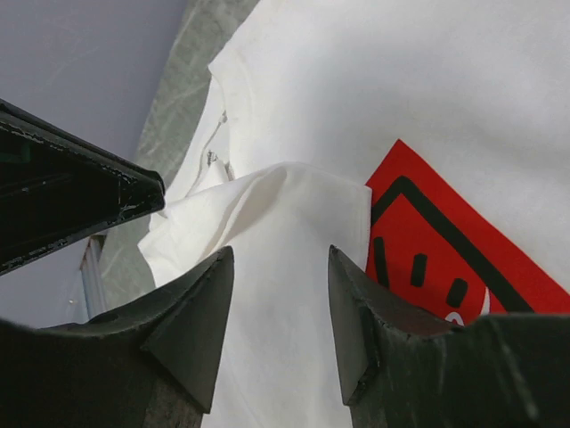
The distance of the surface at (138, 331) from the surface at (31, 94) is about 0.449 meters.
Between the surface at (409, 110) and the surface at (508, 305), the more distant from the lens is the surface at (409, 110).
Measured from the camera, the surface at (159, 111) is 0.386 meters away.
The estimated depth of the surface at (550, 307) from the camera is 0.113 meters.
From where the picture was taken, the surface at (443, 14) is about 0.149 meters away.
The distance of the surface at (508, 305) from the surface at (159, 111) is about 0.374 meters.
